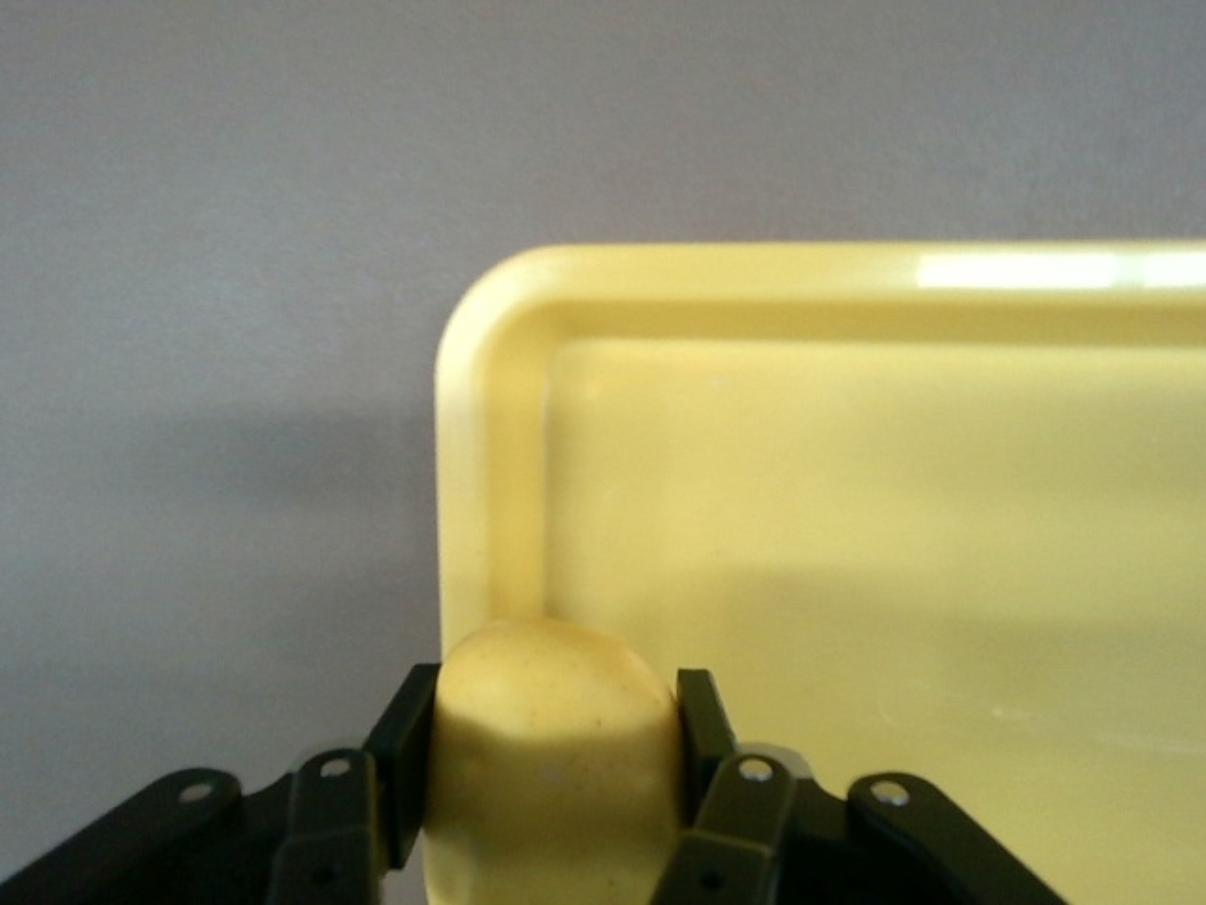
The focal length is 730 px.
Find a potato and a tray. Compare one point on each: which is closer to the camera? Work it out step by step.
Potato: at (554, 772), depth ~ 12.7 cm
Tray: at (886, 485), depth ~ 21.6 cm
Comparison: 12.7 < 21.6
Closer to the camera: potato
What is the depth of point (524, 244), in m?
0.229
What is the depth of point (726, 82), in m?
0.210
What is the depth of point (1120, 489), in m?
0.203
